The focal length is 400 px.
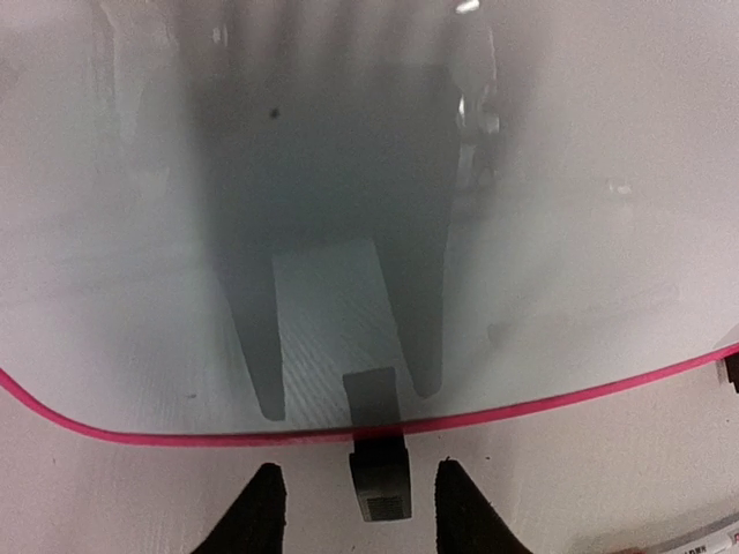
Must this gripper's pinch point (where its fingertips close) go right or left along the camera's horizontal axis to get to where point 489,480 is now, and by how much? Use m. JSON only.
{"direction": "right", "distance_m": 0.039}

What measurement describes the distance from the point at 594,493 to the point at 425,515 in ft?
0.20

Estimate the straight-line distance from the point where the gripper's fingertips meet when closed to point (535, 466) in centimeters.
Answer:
6.0

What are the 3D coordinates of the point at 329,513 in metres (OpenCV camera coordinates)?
(-0.010, 0.073, 0.109)

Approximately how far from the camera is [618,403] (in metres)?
0.12

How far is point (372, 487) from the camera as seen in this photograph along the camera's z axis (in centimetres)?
9.1

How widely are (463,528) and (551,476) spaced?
0.07 m

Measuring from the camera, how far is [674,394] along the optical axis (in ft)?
0.39

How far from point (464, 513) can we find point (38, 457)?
15.3 cm

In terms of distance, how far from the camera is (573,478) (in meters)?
0.11

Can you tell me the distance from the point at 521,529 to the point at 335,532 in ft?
0.20

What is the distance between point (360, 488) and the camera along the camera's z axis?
9.1cm

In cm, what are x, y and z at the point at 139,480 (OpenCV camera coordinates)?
(-7.6, 6.9, 10.9)

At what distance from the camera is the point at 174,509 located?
0.11 meters

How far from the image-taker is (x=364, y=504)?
3.68 inches

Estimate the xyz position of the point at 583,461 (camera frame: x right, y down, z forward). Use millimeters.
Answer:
(77, 64, 114)

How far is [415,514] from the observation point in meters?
0.11

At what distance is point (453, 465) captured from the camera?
82 millimetres

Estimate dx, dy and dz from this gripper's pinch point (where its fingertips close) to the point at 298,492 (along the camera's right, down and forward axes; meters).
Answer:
(-0.022, 0.016, 0.017)

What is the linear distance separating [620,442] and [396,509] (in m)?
0.09
